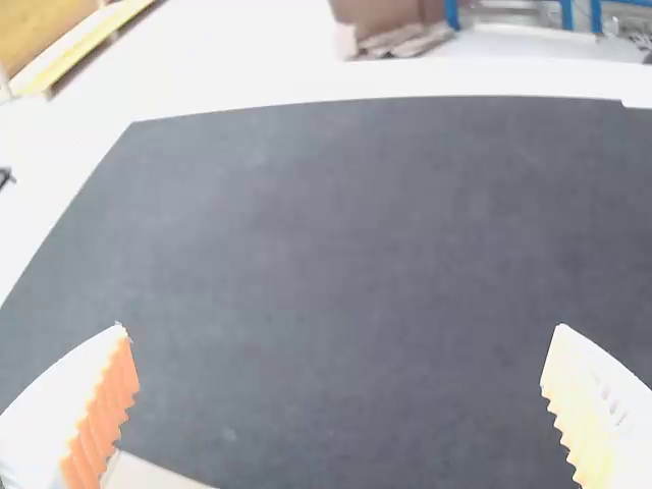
<question>How much distance separates the camera from the surface at x=506, y=26? No need to be exact. Write numbers in words.</question>
<answer>Three hundred seventeen centimetres.</answer>
<question>I'd like the distance from the camera to the surface at x=429, y=420. No need to be exact. Write numbers in words.</question>
<answer>Forty-seven centimetres.</answer>
<question>I want to know how far the surface at x=529, y=186 is from the camera. No need to be exact. Write numbers in words.</question>
<answer>Sixty-seven centimetres.</answer>
<question>Find the distance between the surface at x=235, y=470 and the camera. No need to be exact. Write numbers in words.</question>
<answer>Forty-seven centimetres.</answer>
<question>Tell me the distance between the camera and the surface at x=11, y=300. No need to be exact. Write numbers in words.</question>
<answer>Seventy-three centimetres.</answer>
<question>I need the actual distance from the surface at x=529, y=186 to the surface at x=11, y=300, not the on-screen one. No need to be exact. Write numbers in words.</question>
<answer>Seventy-seven centimetres.</answer>
